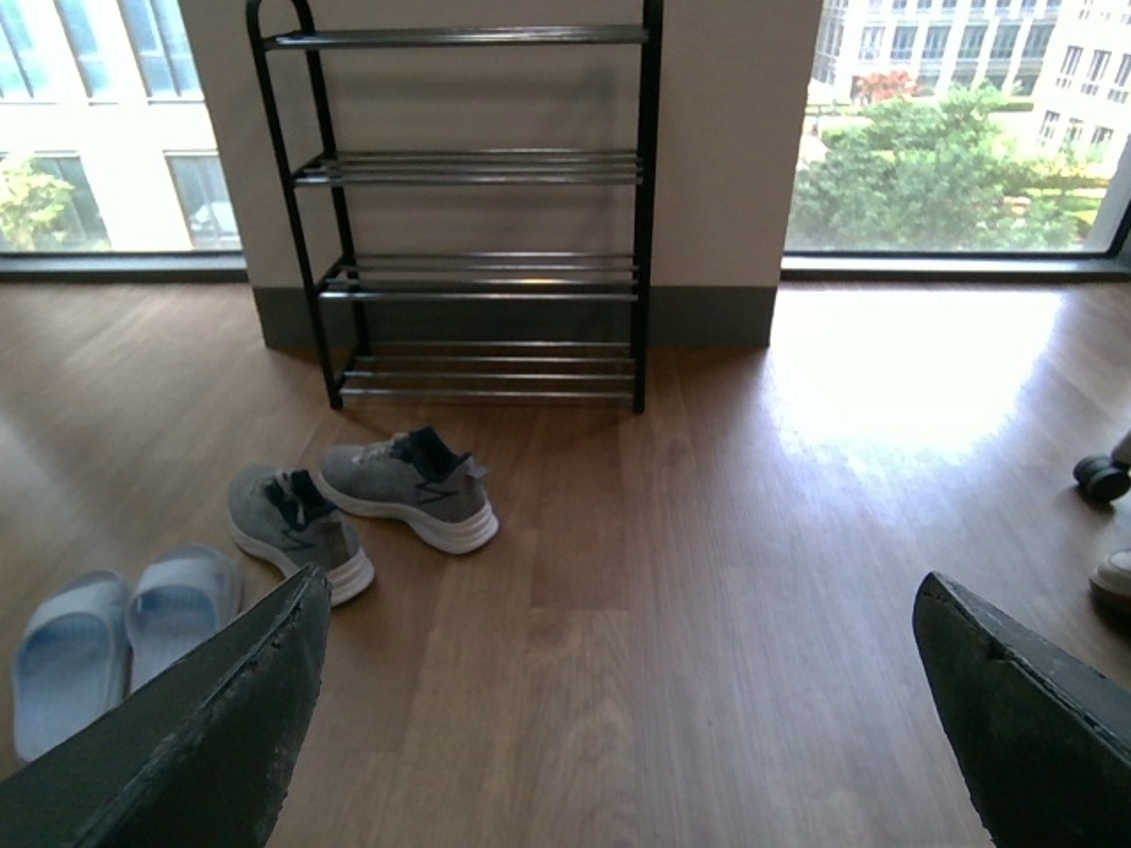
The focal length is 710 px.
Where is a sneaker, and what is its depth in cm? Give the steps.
Pixel: (407, 477)
Edges: (400, 518), (434, 433)
Size in pixels = √((434 − 400)² + (518 − 433)²) = 92 px
Actual size ≈ 11.3 cm
Depth = focal length × actual size / size in pixels = 710 × 11.3 / 92 = 87.2 cm
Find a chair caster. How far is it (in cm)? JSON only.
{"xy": [1101, 477], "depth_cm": 94.0}
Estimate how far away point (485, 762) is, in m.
0.64
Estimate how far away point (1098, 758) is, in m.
0.07
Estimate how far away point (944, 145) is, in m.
1.69
